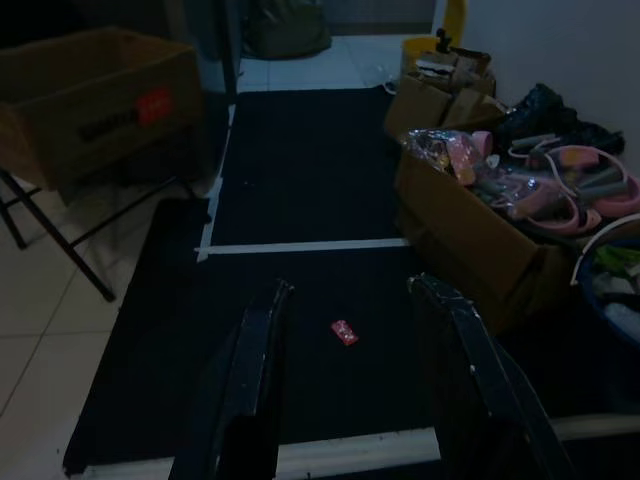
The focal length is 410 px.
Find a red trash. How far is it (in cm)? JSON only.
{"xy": [344, 332], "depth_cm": 102.3}
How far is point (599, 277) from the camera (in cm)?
80.0
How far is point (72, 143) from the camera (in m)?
0.831
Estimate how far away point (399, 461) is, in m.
0.800
